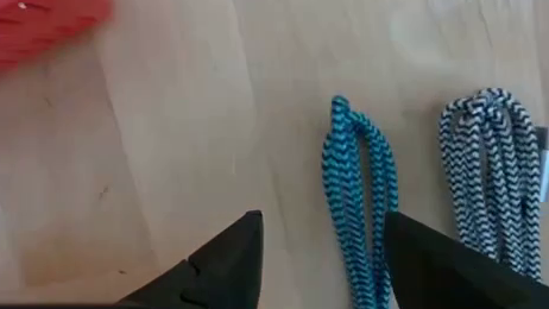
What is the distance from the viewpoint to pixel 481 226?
0.12 meters

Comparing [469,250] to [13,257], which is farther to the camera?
[13,257]

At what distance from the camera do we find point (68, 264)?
13.5cm

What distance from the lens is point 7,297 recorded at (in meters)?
0.14

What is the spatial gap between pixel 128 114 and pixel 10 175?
4.7cm

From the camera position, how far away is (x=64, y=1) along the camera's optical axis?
94 millimetres

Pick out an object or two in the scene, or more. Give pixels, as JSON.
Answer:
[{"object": "teal braided cable", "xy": [355, 200]}]

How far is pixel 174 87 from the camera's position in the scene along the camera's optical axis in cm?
12.6

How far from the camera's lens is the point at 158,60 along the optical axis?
12.6cm

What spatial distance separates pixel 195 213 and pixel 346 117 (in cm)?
6.0

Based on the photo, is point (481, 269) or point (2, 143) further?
point (2, 143)

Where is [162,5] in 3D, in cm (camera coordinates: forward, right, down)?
(12.3, -3.6, -4.7)

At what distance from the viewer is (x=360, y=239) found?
12.3 centimetres

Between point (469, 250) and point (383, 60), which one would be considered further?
point (383, 60)

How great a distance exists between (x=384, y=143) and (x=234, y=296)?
0.234 ft

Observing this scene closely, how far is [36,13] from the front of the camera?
0.304 ft

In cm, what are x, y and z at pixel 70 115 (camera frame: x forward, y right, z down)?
(12.9, -6.8, -1.3)

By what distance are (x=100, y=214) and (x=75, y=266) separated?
0.071 feet
